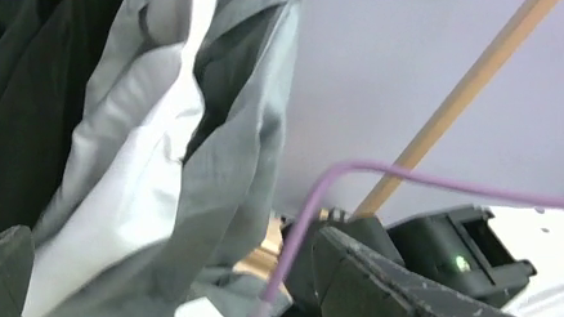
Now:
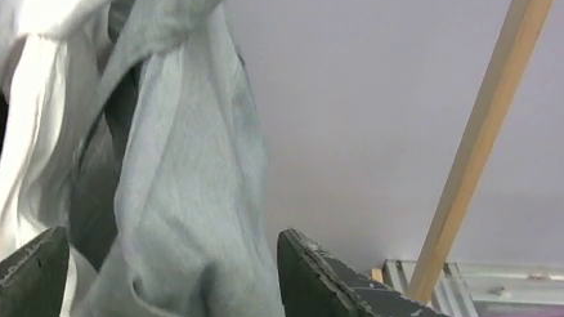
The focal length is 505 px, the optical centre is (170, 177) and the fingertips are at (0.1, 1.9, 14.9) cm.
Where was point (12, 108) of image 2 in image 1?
[190, 7]
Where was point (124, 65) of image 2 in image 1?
[266, 2]
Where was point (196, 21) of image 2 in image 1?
out of view
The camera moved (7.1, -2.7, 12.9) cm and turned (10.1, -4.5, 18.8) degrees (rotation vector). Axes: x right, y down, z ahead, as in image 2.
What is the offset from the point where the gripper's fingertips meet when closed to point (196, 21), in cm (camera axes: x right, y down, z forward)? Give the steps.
In image 1: out of view, so can't triangulate
Depth: about 21.1 cm
Right of the camera = (x - centre x) * depth / focal length = (196 - 170) * 21.1 / 505 = 1.1 cm
Down from the camera = (y - centre y) * depth / focal length = (21 - 177) * 21.1 / 505 = -6.5 cm
Offset = (right, down, depth) - fingertips = (1.1, -6.5, 21.1) - (0.1, 1.9, 14.9) = (1.0, -8.4, 6.2) cm
Would the fingertips close on that exact spot? no
